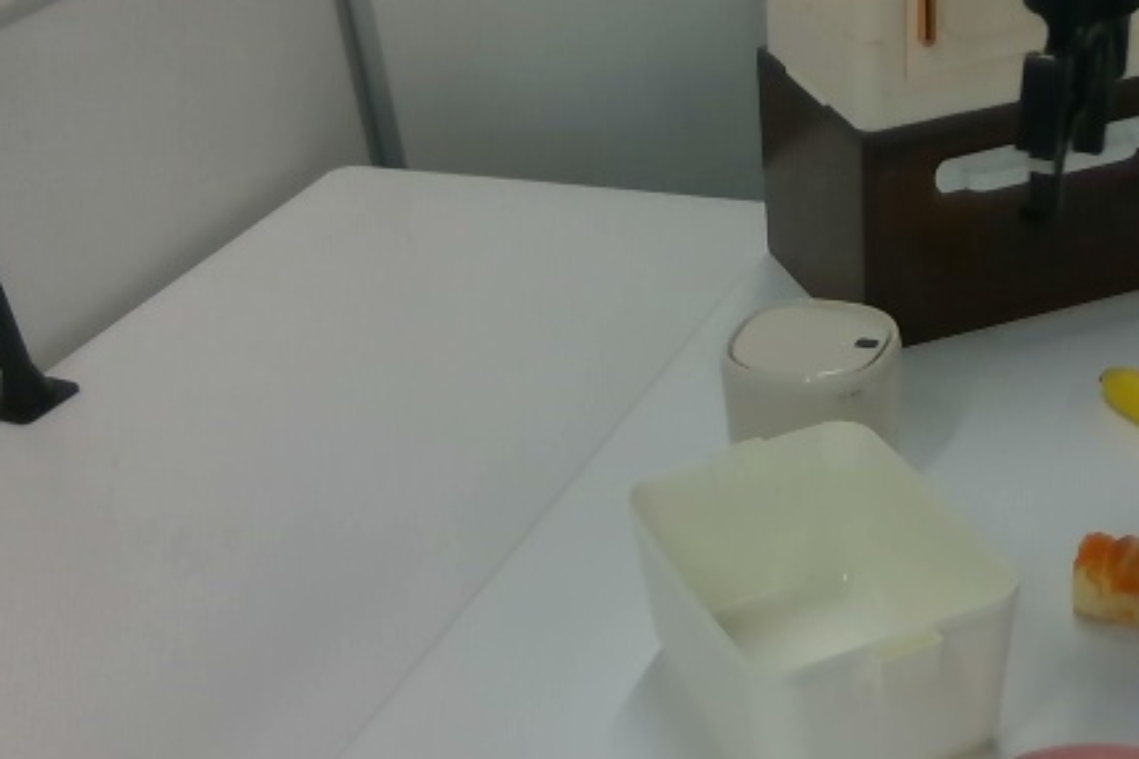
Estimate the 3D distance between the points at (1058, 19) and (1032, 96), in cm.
4.9
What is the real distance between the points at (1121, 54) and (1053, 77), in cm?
13.3
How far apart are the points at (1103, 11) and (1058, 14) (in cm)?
2.7
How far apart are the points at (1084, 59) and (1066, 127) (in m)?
0.04
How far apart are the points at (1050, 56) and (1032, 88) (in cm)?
2.2
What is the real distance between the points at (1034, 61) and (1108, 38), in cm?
7.9
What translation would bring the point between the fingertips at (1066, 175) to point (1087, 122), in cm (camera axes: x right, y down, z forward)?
1.8, -4.1, 1.8
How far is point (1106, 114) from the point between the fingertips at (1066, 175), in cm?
5.3
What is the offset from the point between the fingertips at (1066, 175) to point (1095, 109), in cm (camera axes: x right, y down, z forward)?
2.2, -4.7, 1.0
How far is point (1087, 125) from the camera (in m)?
1.10
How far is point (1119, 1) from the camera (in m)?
0.97
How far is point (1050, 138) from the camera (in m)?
0.99
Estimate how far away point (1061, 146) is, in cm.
100.8
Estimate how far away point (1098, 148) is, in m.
1.10
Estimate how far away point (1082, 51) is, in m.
0.99
